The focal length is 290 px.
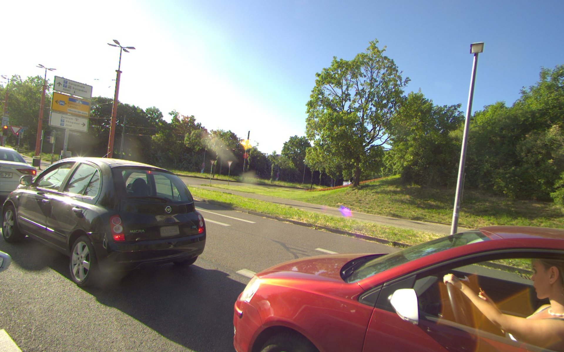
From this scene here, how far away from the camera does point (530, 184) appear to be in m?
16.7

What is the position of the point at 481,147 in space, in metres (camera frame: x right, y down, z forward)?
(13.19, -2.34, 19.29)

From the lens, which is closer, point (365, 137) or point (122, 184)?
point (122, 184)

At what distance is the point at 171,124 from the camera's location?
74.3 meters

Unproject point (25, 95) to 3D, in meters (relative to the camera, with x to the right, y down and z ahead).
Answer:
(-58.91, -19.52, 66.29)

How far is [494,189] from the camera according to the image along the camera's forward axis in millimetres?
17502

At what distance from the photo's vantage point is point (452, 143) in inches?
807

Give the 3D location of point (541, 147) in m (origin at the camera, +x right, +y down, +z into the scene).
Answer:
(14.61, -1.99, 16.42)

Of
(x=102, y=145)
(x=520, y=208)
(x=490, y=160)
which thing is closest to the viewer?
(x=520, y=208)

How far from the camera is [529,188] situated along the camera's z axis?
54.3 ft

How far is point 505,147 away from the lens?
17.8 metres

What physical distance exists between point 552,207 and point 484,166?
13.5 ft

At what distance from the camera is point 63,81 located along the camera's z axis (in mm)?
19629

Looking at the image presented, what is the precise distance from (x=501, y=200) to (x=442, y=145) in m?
4.98

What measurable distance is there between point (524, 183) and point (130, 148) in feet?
225

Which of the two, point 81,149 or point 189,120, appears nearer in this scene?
point 81,149

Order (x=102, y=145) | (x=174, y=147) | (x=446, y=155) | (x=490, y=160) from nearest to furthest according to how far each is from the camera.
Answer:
(x=490, y=160), (x=446, y=155), (x=102, y=145), (x=174, y=147)

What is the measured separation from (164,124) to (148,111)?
14.9 feet

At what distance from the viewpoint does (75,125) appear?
66.9 feet

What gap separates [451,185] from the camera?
19535mm

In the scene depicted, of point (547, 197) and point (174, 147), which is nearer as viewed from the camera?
point (547, 197)

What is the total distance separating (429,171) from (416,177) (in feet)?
3.33

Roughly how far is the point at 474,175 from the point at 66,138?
70662 millimetres
